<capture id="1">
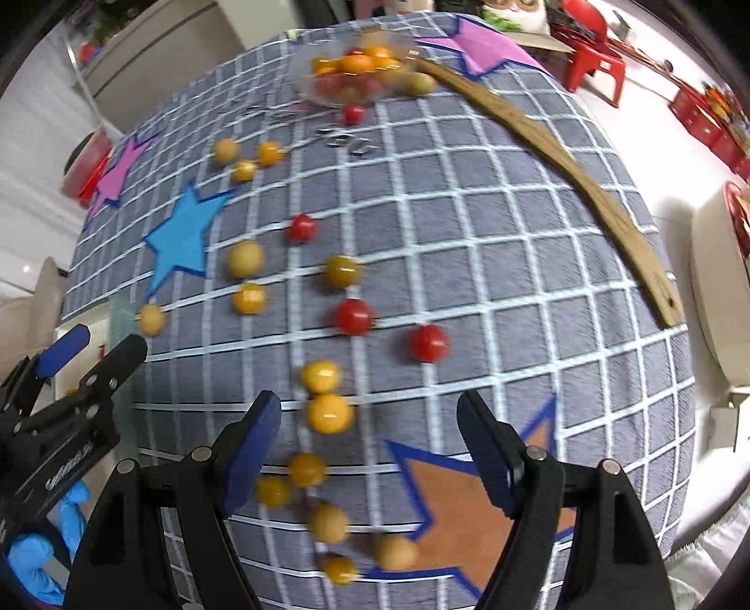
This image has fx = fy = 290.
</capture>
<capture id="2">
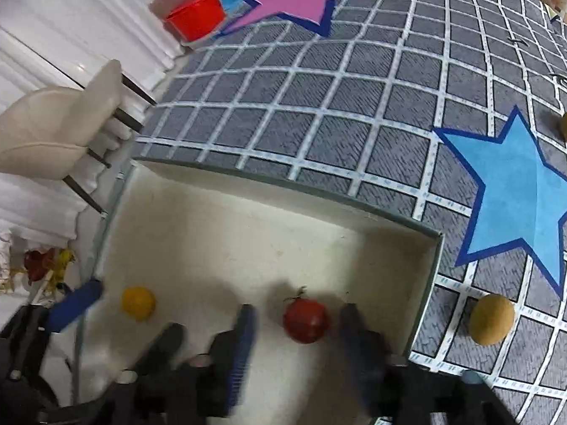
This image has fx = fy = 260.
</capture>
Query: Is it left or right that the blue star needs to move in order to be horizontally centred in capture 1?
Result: Right.
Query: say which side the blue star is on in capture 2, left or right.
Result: Right.
